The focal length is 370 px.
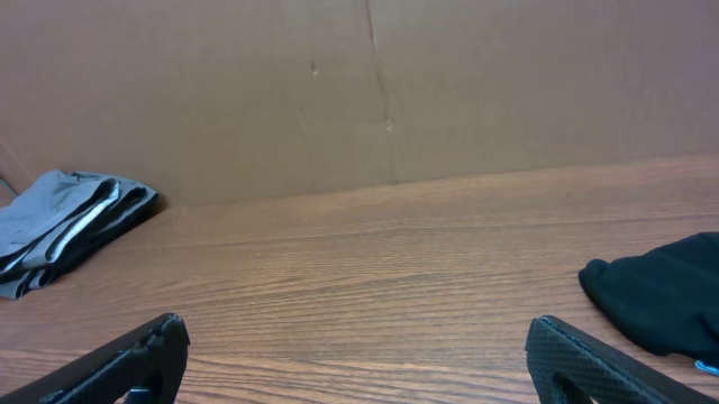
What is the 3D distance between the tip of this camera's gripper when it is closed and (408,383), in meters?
0.228

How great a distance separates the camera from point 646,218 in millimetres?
413

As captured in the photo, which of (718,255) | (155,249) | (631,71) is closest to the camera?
(718,255)

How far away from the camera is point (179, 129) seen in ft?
2.242

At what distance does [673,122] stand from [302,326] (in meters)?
0.580

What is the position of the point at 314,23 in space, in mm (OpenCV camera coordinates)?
(-64, -269, 550)

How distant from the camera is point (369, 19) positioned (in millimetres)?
534

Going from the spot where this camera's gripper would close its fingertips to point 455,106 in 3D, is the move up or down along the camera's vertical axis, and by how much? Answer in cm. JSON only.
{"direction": "up", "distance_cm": 18.2}

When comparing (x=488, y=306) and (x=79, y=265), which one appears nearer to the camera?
(x=488, y=306)

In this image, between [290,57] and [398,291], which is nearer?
[398,291]

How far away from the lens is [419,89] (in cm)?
56.6

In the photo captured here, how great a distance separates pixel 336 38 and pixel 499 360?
482 mm

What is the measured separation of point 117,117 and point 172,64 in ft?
0.582

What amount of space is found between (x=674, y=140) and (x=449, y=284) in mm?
430

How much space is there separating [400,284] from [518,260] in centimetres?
13.0

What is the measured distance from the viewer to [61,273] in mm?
598

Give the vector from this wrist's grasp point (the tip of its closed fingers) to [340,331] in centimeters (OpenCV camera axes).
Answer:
(-1.5, 9.3, 26.1)

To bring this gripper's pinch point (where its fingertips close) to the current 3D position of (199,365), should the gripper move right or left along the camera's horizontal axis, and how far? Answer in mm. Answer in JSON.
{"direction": "left", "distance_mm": 153}

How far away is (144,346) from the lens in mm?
77

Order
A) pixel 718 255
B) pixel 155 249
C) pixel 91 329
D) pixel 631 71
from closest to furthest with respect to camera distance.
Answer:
pixel 718 255
pixel 91 329
pixel 631 71
pixel 155 249

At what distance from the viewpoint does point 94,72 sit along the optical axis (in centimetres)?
65.7

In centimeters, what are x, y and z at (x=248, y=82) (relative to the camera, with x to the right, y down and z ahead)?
(-18.1, -19.9, 61.3)

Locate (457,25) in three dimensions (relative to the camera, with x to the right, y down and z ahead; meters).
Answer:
(0.144, -0.249, 0.515)

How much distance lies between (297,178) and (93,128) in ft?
1.400

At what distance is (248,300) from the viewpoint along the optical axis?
1.421 feet

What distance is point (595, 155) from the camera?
55.7 centimetres
